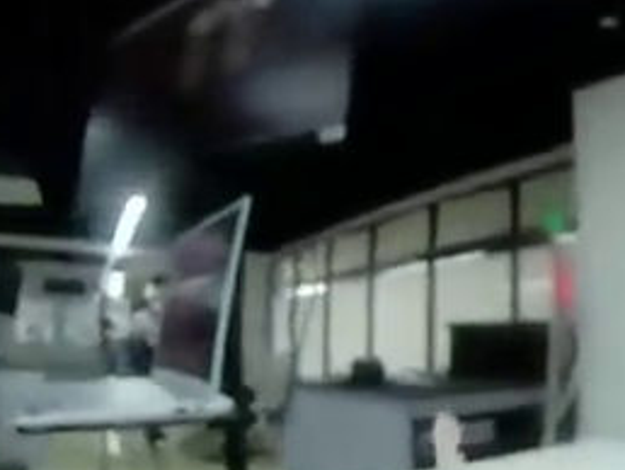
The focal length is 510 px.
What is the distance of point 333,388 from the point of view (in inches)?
103.07

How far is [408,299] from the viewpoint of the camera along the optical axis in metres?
4.64

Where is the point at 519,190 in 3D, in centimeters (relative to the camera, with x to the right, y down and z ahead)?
(162.6, -39.1, 386.7)

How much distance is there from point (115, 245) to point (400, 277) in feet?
9.65

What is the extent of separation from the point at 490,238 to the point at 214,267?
369.6cm

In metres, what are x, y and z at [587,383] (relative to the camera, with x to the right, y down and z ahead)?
(1.541, 0.832, 2.515)

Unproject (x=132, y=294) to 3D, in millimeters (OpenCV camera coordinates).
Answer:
(-1860, 515, 4995)

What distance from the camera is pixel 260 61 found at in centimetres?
67.0

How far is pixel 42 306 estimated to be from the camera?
455.1cm

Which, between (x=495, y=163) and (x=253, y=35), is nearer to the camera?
(x=253, y=35)

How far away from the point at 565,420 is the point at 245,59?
8.668 feet

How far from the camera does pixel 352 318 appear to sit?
514.9 centimetres

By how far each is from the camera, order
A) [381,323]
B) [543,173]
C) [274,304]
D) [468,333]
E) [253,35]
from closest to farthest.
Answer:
[253,35]
[468,333]
[543,173]
[381,323]
[274,304]

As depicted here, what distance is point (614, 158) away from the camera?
267.4 centimetres

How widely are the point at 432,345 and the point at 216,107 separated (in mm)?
3960

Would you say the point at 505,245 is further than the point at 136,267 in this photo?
No

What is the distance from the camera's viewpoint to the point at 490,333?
2.96 m

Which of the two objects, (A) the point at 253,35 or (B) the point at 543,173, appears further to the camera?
(B) the point at 543,173

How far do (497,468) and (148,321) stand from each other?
457.8cm

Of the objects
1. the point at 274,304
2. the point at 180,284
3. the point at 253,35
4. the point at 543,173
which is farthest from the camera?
the point at 274,304

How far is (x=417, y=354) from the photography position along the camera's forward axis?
4.42 meters

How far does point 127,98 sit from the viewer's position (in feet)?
2.81

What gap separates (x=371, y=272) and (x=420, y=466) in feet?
10.05
